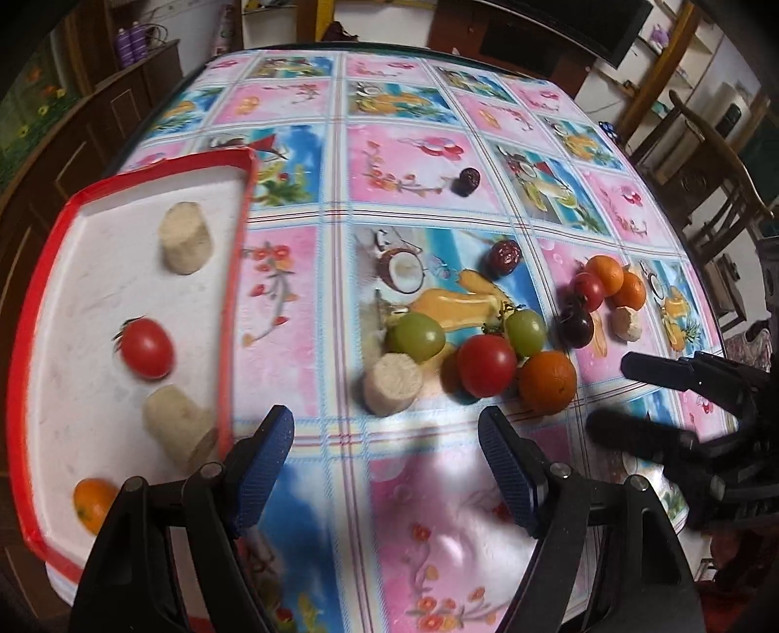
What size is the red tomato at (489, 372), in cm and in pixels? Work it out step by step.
Physical size ≈ 3.1 cm
Endpoints: (481, 334), (494, 395)
Size in the image = √((494 − 481)² + (395 − 334)²) = 62 px
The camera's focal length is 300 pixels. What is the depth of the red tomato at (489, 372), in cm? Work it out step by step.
Distance = focal length × physical size / size in the image = 300 × 3.1 / 62 = 15.0 cm
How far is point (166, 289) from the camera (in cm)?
14.9
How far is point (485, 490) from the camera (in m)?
0.137
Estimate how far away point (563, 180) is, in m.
0.265
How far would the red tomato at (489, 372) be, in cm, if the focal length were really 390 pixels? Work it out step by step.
Distance = focal length × physical size / size in the image = 390 × 3.1 / 62 = 19.5 cm
